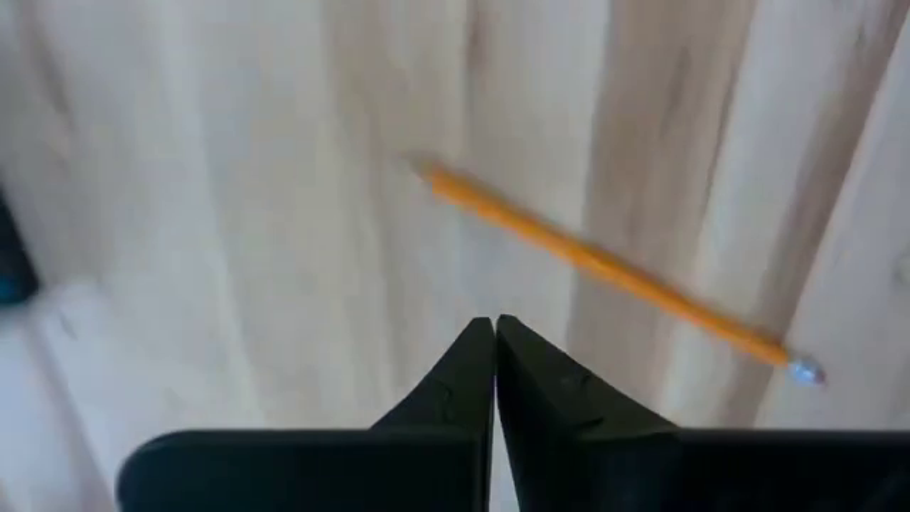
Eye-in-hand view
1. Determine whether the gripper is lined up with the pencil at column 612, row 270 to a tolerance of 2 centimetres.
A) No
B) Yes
A
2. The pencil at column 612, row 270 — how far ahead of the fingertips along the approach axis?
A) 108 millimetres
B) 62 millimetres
B
